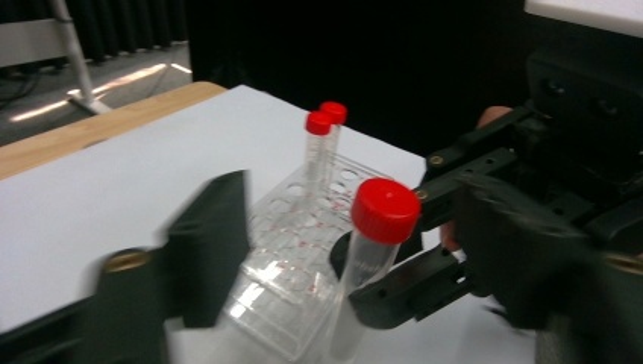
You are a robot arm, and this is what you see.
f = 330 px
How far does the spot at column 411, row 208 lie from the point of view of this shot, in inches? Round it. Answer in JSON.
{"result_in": 4}
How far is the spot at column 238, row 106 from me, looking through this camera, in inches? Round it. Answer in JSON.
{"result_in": 20}
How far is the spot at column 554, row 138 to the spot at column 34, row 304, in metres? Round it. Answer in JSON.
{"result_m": 0.34}
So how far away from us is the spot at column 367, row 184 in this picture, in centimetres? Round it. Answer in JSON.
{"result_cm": 11}
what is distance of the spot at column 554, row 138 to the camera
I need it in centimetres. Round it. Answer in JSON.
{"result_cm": 14}
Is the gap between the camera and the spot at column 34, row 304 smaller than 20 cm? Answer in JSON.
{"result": false}
